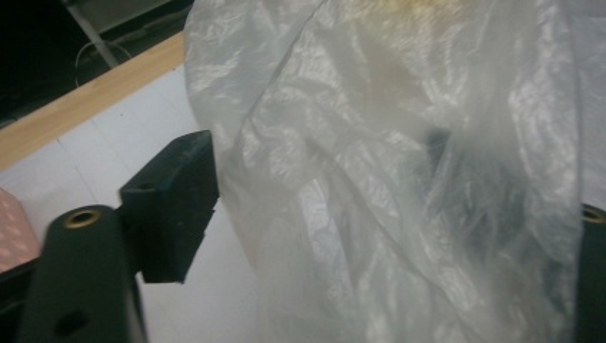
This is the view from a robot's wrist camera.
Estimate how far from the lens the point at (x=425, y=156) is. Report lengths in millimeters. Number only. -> 204
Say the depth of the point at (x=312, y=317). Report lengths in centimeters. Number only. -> 15.7
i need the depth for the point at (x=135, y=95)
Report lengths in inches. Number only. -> 11.5
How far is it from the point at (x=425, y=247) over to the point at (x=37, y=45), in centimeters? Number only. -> 171.8
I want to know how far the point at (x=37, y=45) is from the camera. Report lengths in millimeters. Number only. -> 1285
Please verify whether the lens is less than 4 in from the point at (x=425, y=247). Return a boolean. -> false
